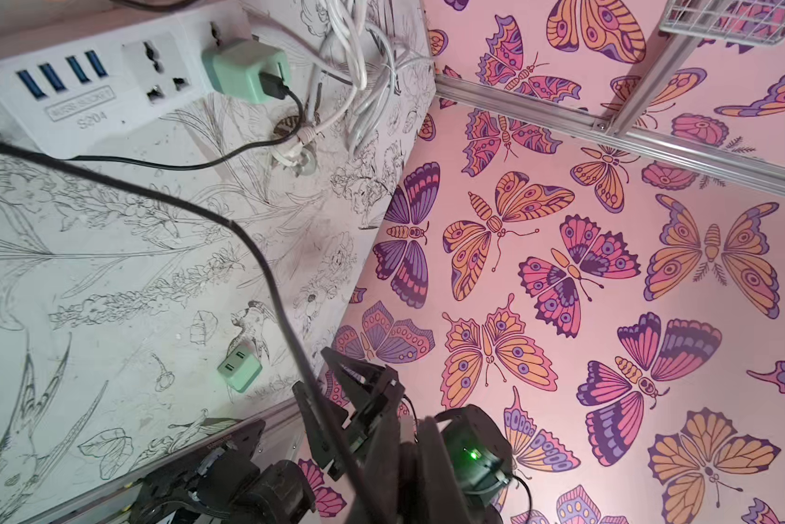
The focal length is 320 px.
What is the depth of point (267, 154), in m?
0.354
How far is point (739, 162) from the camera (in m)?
0.603
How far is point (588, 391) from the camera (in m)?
0.629
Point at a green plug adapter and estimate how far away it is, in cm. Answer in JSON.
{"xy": [241, 368], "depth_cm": 40.7}
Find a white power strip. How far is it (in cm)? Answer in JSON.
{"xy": [85, 78], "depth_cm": 17.6}
